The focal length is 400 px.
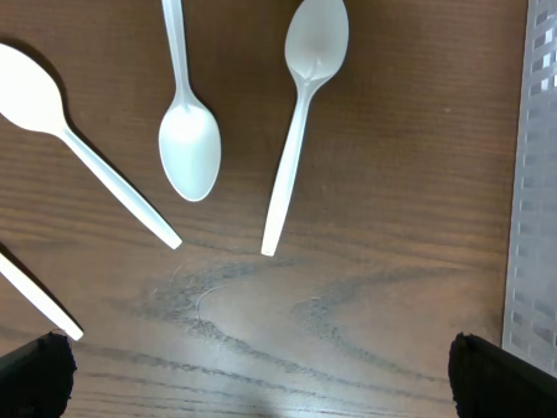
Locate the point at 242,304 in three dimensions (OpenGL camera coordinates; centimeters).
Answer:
(-2.3, -6.1, -25.7)

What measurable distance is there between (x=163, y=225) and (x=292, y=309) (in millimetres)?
98

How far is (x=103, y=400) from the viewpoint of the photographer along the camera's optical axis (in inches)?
10.14

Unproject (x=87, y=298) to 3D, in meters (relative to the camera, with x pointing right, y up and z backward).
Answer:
(-0.124, -0.058, -0.254)

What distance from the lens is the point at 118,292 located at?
25.4 cm

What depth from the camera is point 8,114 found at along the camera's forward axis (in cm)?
23.9

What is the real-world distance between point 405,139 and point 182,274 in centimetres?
16.3

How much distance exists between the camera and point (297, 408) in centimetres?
26.2

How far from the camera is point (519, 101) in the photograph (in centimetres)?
25.6

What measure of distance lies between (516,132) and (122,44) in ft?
0.825

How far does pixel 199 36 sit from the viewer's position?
0.248m

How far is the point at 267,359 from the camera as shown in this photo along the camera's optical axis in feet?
0.850

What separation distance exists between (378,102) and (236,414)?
220mm

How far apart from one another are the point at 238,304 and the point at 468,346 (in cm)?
18.3

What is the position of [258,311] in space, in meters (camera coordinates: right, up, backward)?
(-0.013, -0.066, -0.257)

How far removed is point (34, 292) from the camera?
251 millimetres

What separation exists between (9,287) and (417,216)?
10.51 inches

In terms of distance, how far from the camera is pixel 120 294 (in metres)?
0.254
